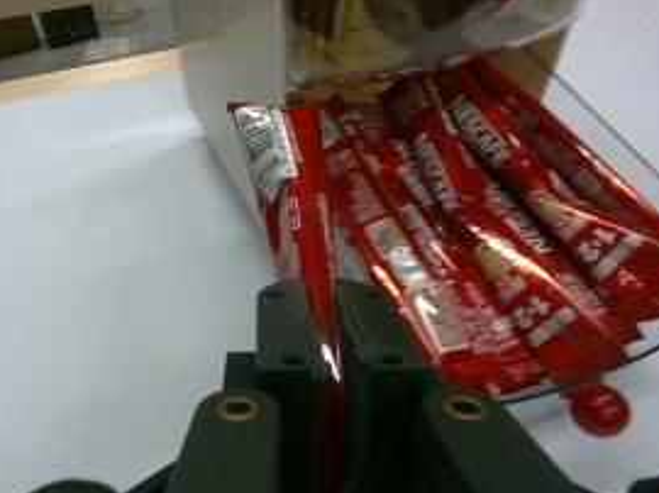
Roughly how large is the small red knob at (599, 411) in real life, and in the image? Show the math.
Real size ≈ 1.6 cm
Edges: (599, 384), (599, 435)
Size in pixels = 435 - 384 = 51 px
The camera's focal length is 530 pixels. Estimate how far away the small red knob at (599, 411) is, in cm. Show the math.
Depth = focal length × real size / size in pixels = 530 × 1.6 / 51 = 16.6 cm
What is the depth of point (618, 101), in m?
0.360
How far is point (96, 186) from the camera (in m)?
0.315
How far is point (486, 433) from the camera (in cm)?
6.6
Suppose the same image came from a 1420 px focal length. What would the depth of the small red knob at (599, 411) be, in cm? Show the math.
Depth = focal length × real size / size in pixels = 1420 × 1.6 / 51 = 44.5 cm
